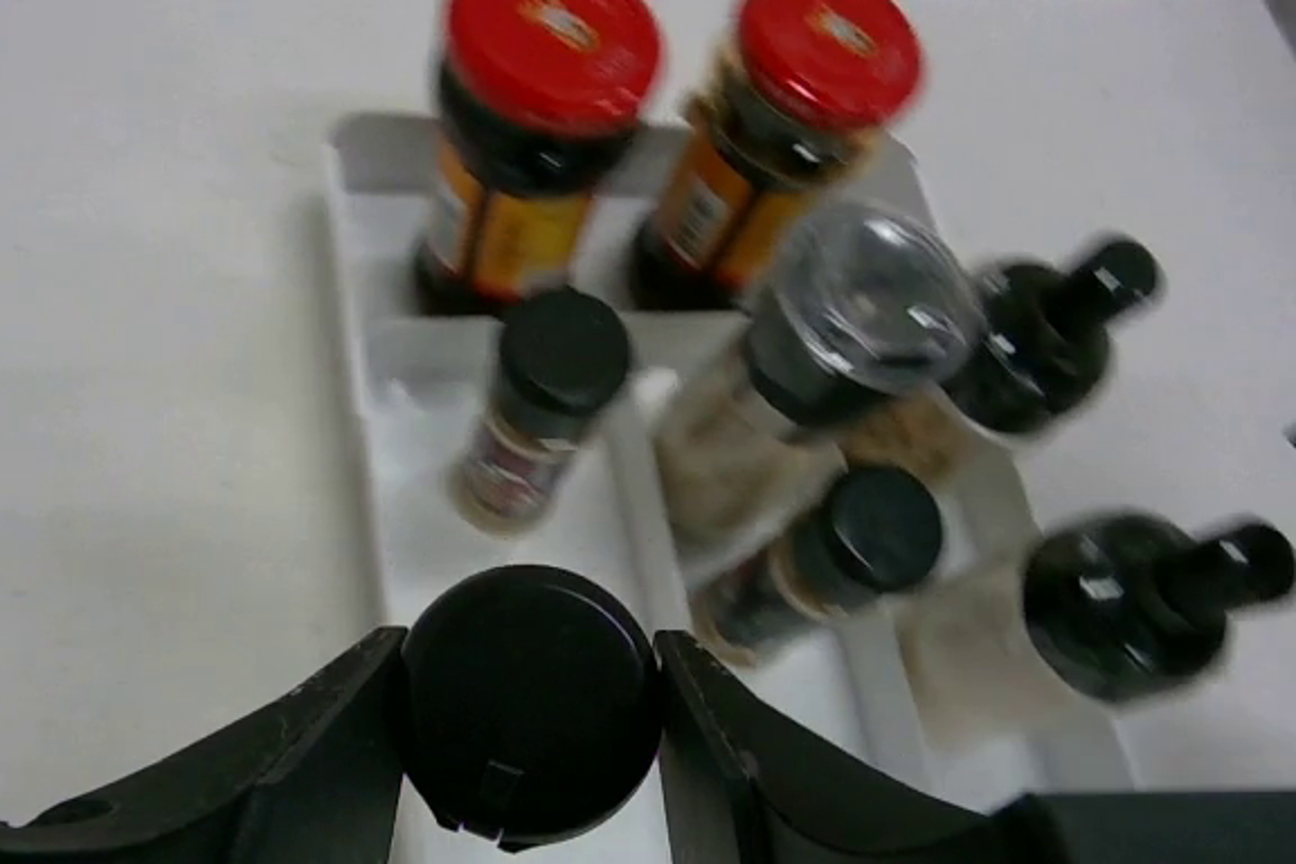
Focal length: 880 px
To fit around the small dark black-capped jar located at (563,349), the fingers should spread 3 cm.
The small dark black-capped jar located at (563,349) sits 24 cm from the camera.
